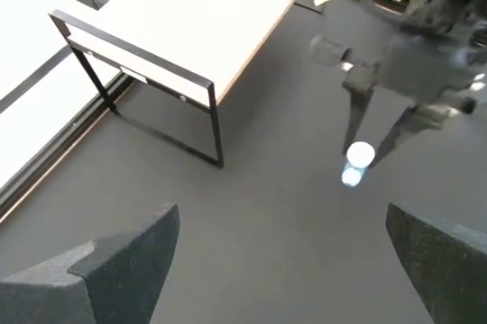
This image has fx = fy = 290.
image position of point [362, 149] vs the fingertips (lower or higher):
higher
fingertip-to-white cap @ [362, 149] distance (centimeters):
22
